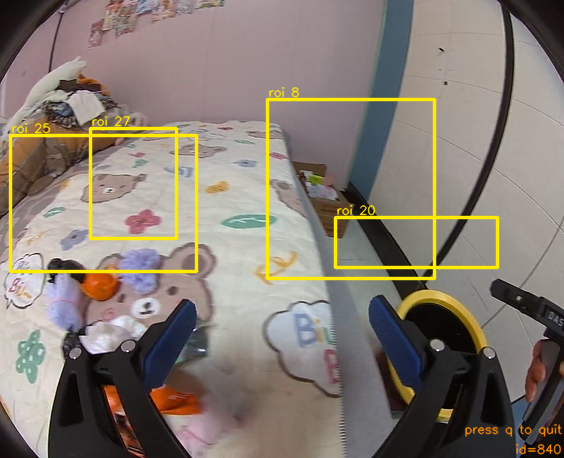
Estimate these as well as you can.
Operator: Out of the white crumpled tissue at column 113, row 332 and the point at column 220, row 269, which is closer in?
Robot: white crumpled tissue at column 113, row 332
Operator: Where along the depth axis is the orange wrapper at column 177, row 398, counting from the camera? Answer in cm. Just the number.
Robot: 13.0
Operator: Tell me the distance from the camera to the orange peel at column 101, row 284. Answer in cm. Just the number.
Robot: 22.9
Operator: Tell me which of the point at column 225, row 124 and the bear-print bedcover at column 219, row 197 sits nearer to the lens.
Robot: bear-print bedcover at column 219, row 197
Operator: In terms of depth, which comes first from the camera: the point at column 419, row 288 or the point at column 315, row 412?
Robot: point at column 315, row 412
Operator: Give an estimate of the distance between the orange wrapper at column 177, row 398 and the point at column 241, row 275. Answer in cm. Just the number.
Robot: 20.0
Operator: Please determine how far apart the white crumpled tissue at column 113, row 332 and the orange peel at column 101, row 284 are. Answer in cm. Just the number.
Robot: 10.8
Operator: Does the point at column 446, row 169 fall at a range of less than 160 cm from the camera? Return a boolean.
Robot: True
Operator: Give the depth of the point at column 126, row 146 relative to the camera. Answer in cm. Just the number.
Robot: 87.0
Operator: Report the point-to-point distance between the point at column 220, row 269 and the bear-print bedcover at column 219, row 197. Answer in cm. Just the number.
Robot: 23.8
